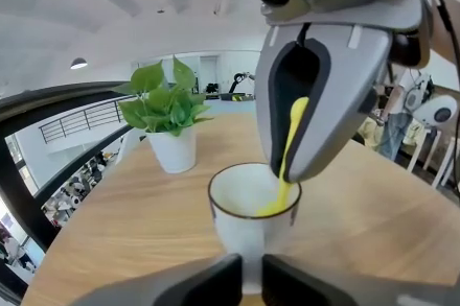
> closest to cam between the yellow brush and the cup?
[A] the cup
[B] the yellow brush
B
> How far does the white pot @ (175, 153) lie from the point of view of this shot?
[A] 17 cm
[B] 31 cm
B
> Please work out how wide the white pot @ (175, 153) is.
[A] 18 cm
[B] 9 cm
B
